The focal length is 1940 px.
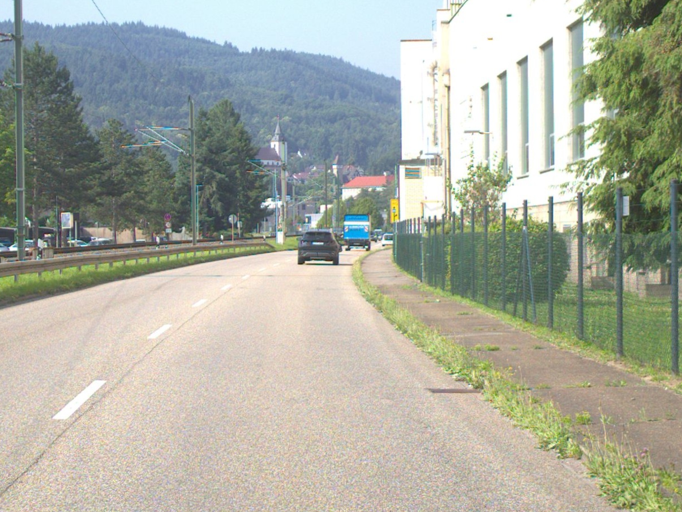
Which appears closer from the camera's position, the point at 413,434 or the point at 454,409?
the point at 413,434

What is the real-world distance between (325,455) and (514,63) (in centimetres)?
6066

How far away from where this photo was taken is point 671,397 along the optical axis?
1684cm

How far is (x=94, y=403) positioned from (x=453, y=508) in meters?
6.68

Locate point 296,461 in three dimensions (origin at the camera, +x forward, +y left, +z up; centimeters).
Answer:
(1304, 30, -137)

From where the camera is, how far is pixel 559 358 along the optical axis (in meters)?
22.1

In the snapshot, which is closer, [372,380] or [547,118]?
[372,380]

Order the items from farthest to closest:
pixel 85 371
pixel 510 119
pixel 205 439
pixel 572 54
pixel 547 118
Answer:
1. pixel 510 119
2. pixel 547 118
3. pixel 572 54
4. pixel 85 371
5. pixel 205 439

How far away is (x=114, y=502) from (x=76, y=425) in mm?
4269

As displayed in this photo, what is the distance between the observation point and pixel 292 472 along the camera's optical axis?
12396 mm

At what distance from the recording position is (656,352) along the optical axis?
2108 cm

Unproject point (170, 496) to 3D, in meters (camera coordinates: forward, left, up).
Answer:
(11.11, 0.98, -1.37)

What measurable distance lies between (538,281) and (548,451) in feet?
51.1

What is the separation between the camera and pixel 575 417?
15.2 m

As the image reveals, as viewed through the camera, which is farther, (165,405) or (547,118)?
(547,118)

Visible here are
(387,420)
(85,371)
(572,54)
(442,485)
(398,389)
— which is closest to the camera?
(442,485)

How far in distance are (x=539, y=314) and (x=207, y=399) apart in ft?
39.3

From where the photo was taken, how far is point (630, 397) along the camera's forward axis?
16.9 m

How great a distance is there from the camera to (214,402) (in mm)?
17323

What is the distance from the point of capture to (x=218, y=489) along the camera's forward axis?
1160cm

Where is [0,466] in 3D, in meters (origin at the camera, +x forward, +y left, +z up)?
(12.39, 2.19, -1.34)

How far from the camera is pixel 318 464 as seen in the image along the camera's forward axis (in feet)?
42.1

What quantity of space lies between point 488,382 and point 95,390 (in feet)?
13.2
